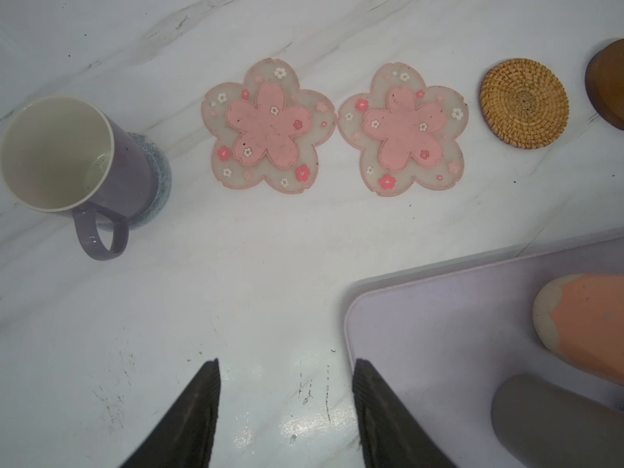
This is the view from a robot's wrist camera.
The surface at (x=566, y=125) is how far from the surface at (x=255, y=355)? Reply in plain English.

The surface at (x=566, y=125) lies at a distance from the surface at (x=255, y=355) of about 0.436 m.

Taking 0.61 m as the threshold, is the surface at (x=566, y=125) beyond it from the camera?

No

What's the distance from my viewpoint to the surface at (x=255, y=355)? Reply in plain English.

The camera depth at the surface at (x=255, y=355) is 0.267 m.

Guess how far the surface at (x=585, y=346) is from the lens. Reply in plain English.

As far as I can tell, the surface at (x=585, y=346) is 0.252 m from the camera.

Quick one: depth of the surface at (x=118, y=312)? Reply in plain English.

The camera sees the surface at (x=118, y=312) at a depth of 0.255 m.

